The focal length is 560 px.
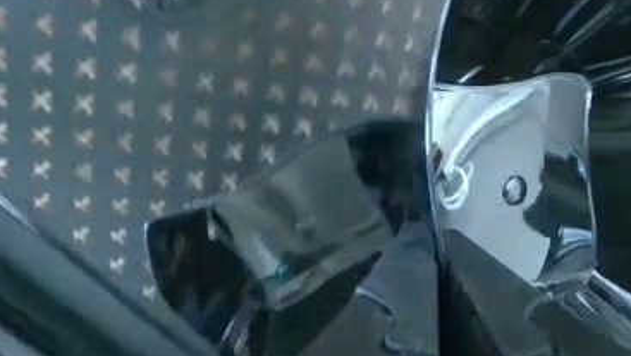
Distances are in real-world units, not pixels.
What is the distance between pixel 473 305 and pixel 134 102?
0.138 metres

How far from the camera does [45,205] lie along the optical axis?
18.8cm

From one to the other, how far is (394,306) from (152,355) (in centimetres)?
16.5

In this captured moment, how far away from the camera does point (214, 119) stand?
0.188 m

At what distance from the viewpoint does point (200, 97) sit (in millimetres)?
183

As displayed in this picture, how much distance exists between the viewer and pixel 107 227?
19.6 centimetres

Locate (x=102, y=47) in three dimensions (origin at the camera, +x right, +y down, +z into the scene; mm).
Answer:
(-62, -39, 172)

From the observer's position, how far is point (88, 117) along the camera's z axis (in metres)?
0.180

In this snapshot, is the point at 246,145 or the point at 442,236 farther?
the point at 246,145

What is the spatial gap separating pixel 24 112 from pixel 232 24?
6.6 cm

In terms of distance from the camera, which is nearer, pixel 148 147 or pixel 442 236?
pixel 442 236

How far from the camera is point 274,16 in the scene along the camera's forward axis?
0.581ft

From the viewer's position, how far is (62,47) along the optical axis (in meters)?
0.170

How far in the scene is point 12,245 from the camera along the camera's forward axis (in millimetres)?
188

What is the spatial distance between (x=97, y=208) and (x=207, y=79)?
0.056 m

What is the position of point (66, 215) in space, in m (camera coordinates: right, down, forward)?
(-0.079, 0.012, 0.191)

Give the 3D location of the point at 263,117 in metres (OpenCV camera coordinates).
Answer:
(-0.017, -0.020, 0.191)

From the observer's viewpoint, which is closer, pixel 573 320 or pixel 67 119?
pixel 573 320

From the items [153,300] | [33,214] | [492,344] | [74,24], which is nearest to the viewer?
[492,344]

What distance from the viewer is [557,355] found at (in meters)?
0.059

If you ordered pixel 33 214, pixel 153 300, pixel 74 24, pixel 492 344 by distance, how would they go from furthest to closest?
1. pixel 153 300
2. pixel 33 214
3. pixel 74 24
4. pixel 492 344

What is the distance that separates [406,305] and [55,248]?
0.154m
